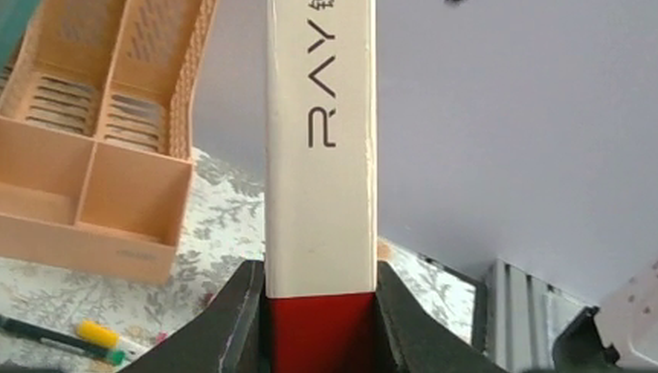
Question: does the camera sit more than 3 in from the point at [347, 202]
Answer yes or no.
Answer: Yes

Question: camera to the point at [458, 234] distance pls
Give it in inches. Digits only.
Answer: 32.8

Question: Need the camera-distance difference: the point at [35, 249] minus the point at [232, 341]. Give it in inches. Digits only.
Answer: 16.9

Question: Could you work out the distance between the point at [78, 343] and the point at [35, 249] in inches? Digits only.
Answer: 3.7

Question: Compute the depth of the point at [249, 234] in camera coordinates. Give it in inches. Digits only.
Answer: 26.5

Question: How far would I have to move to get from the point at [655, 240] to the point at [458, 234] in a straight line in inches? Digits only.
Answer: 9.2

Question: How do the point at [78, 343] and the point at [655, 240] compare, which is closer to the camera?
Answer: point at [78, 343]

